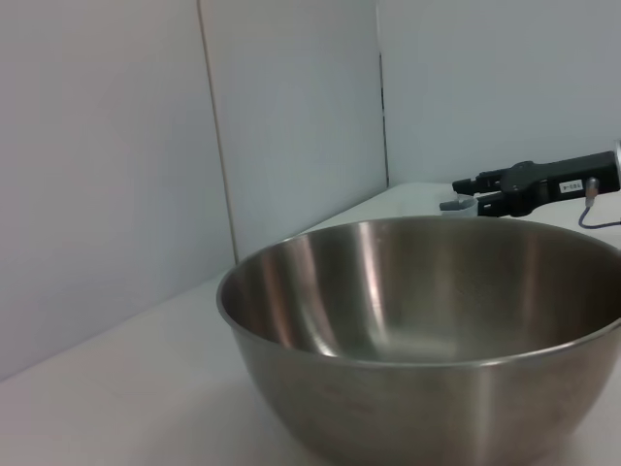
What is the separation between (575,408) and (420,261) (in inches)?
7.19

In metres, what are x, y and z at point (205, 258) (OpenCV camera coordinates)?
(-0.102, 0.024, 0.612)

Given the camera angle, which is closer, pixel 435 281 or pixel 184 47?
pixel 435 281

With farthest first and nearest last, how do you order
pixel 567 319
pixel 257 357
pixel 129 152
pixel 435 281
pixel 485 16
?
1. pixel 485 16
2. pixel 129 152
3. pixel 435 281
4. pixel 567 319
5. pixel 257 357

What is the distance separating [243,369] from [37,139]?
233 mm

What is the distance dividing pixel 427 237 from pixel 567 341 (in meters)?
0.12

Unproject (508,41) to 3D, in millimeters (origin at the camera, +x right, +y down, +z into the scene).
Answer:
(277, -263, 807)

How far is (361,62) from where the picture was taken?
2.748ft

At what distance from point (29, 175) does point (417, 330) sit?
0.31m

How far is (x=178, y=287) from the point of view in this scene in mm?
585

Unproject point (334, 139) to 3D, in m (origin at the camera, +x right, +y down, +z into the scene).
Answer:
(0.041, -0.130, 0.798)

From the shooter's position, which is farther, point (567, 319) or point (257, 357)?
point (567, 319)

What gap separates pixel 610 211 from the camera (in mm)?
687

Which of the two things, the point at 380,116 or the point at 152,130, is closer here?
the point at 152,130

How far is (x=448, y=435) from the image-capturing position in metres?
0.23

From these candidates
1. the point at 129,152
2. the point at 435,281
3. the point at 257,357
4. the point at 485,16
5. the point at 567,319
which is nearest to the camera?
the point at 257,357

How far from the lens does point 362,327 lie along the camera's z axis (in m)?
0.42

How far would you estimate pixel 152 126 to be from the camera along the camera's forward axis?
0.54 m

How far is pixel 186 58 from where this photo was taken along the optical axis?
56.4 cm

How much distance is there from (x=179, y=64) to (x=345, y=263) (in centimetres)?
27.1

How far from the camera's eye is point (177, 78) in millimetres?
557

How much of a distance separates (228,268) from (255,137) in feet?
0.49

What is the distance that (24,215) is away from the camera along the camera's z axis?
45.0 cm
